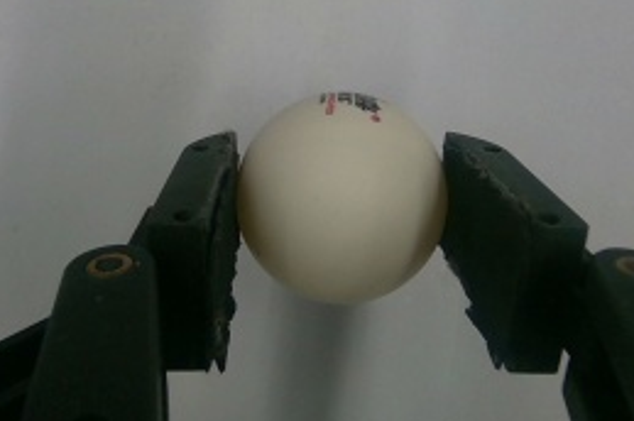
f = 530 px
- how wide the white ball is in mm?
- 33 millimetres
- Depth to the white ball, please. [mm]
- 76 millimetres
